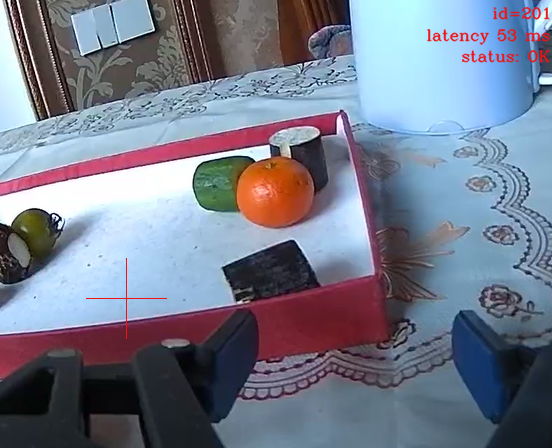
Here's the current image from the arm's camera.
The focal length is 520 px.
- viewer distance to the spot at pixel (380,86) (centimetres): 40.0
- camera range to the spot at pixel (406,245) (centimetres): 26.0
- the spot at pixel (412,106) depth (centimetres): 38.4
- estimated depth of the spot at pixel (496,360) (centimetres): 9.3
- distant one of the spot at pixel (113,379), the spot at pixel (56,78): spot at pixel (56,78)
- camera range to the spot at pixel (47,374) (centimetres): 8.5
